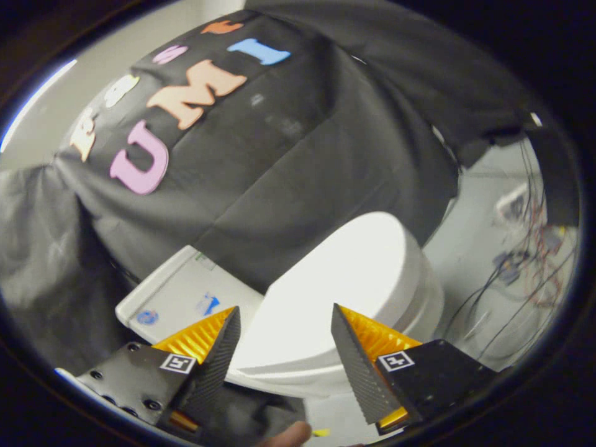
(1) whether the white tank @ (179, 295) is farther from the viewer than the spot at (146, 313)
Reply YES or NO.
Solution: YES
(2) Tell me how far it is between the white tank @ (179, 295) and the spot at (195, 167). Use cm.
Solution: about 52.6 cm
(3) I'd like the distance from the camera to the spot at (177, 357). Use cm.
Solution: about 6.1 cm
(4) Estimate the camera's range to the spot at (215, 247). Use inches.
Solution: about 28.7 in
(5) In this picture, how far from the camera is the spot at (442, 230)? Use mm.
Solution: about 721 mm
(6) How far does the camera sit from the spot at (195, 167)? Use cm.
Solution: about 66.9 cm
